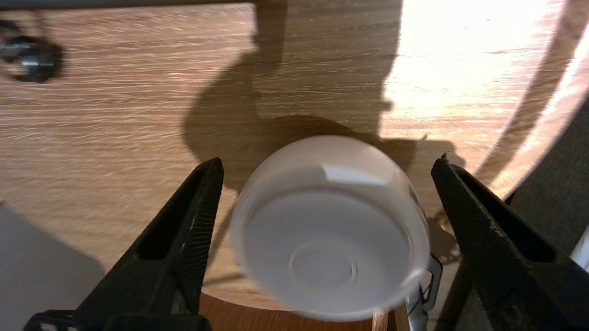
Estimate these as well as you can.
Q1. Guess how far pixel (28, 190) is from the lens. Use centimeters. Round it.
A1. 19

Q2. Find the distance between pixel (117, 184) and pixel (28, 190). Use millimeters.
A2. 75

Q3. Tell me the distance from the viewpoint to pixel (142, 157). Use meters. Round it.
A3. 0.16

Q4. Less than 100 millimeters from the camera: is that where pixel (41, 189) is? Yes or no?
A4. No

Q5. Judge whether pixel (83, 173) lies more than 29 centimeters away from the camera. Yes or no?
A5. No

